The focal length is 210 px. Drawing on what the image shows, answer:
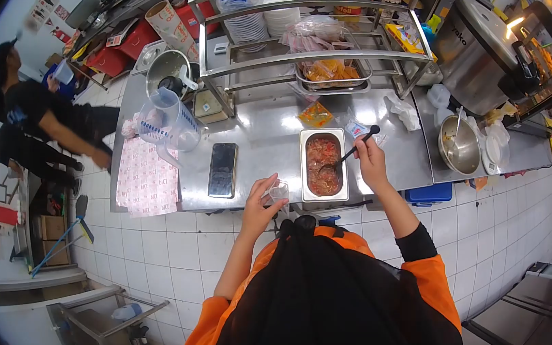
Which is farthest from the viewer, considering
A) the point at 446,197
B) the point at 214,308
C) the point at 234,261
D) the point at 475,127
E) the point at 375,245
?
the point at 375,245

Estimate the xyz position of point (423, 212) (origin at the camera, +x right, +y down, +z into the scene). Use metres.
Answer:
(1.101, 0.294, 1.261)

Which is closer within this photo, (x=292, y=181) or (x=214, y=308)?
(x=214, y=308)

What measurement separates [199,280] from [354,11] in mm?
2738

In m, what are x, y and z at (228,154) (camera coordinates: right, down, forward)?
(-0.141, -0.054, 0.609)

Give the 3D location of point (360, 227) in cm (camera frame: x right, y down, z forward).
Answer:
(58.8, 37.8, 133.3)

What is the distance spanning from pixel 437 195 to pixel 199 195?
106.3 cm

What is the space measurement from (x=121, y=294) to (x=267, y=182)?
2.29m

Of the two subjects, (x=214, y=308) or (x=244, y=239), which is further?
(x=244, y=239)

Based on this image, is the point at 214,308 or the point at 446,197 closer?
the point at 214,308

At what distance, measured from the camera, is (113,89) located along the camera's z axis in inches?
78.13

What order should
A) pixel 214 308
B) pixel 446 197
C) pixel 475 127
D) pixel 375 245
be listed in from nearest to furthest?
pixel 214 308 → pixel 475 127 → pixel 446 197 → pixel 375 245

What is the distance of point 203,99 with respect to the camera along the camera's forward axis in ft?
1.97

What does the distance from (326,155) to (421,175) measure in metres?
0.33

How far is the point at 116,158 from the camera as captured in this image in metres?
0.68

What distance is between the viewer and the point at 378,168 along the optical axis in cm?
38.9

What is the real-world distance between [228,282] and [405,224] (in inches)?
16.14

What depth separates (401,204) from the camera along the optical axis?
1.246ft

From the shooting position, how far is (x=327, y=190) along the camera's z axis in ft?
1.65

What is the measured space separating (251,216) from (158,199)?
0.39 m

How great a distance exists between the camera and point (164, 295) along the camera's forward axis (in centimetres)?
142.2

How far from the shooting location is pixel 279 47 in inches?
29.70

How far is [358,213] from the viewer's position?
1.34 meters
